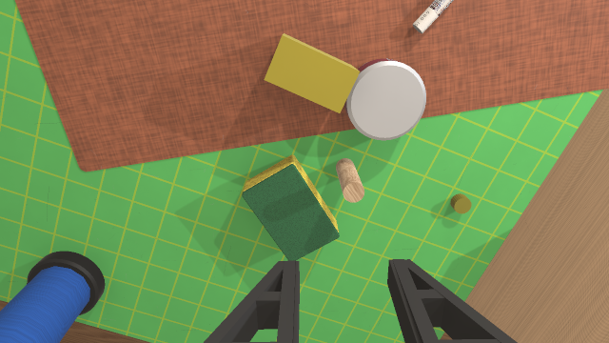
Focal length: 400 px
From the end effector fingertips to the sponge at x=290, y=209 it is 34.4 cm.
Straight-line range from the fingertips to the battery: 37.1 cm.
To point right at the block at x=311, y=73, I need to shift 0.5 cm left and 1.3 cm up.
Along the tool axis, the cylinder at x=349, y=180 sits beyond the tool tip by 28.4 cm.
